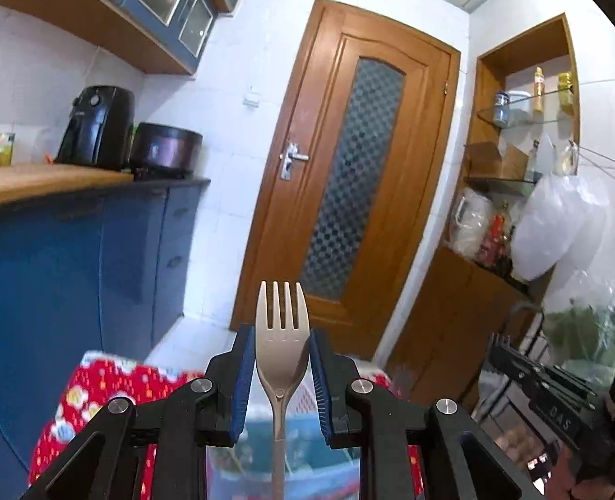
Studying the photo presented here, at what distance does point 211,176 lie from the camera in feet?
4.25

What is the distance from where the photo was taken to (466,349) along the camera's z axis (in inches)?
33.94

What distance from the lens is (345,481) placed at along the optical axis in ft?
0.62

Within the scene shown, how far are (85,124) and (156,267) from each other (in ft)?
2.02

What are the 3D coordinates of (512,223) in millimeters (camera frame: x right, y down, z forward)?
(838, -115, 906)

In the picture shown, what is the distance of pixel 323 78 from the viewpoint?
117.5cm

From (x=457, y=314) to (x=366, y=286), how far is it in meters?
0.56

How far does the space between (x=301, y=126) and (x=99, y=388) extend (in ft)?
4.15

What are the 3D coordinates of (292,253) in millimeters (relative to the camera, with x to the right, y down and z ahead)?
(-76, 17, 1388)

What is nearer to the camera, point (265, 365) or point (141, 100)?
point (265, 365)

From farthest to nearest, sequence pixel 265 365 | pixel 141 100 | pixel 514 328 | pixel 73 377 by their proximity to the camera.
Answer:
pixel 141 100, pixel 514 328, pixel 73 377, pixel 265 365

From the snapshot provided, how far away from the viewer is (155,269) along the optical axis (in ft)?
3.21

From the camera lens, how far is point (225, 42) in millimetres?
1111

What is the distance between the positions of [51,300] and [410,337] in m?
1.42

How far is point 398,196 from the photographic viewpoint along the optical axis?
1350 millimetres

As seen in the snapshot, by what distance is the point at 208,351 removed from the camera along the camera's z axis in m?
1.26

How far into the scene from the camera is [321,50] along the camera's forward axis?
3.720 feet

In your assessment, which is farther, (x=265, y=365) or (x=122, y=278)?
(x=122, y=278)

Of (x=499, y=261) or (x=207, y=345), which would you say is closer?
(x=499, y=261)

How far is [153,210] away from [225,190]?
51.9 cm

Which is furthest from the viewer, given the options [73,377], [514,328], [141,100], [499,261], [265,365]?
[141,100]

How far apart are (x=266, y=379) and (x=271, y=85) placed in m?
1.40

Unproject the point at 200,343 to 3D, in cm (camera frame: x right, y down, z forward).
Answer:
(-54.3, 48.0, 129.7)
